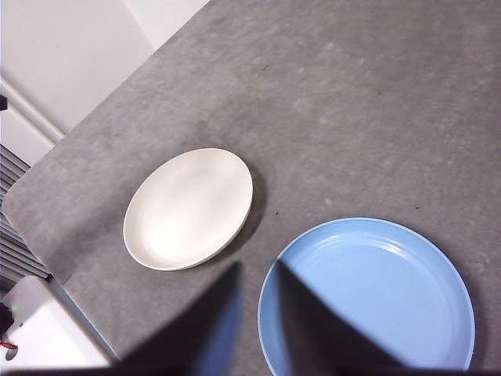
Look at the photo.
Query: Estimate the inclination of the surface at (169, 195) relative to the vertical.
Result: about 76°
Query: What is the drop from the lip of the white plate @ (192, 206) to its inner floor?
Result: about 21 millimetres
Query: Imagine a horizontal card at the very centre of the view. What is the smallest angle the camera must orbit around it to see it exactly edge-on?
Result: about 49°
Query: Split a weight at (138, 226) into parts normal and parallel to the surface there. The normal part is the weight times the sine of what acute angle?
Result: about 57°
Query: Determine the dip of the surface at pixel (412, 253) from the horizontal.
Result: about 35°
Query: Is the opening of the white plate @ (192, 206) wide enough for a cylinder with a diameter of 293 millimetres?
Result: no
